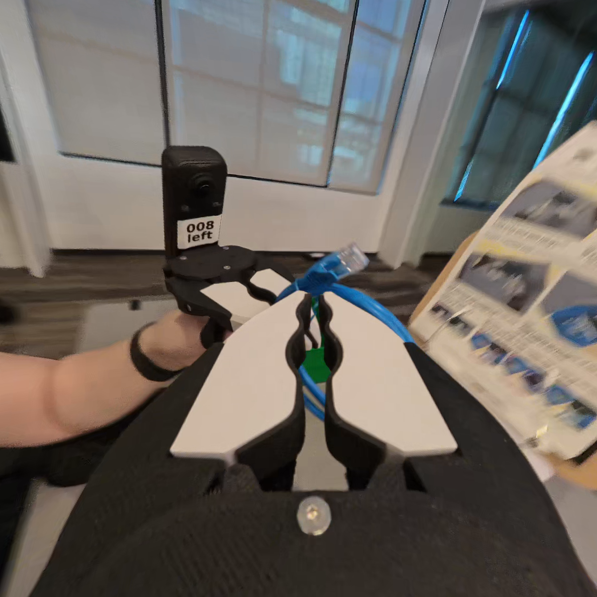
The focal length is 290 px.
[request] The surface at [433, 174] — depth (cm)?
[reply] 330.0 cm.
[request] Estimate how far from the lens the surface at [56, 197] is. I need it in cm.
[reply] 237.2 cm.
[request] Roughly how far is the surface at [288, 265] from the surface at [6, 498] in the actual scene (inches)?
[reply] 106.2 in.
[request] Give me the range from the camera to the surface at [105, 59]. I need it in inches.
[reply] 86.4 in.
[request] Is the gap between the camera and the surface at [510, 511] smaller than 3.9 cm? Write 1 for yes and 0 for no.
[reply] 0
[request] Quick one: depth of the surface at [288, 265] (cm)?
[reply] 307.4 cm.
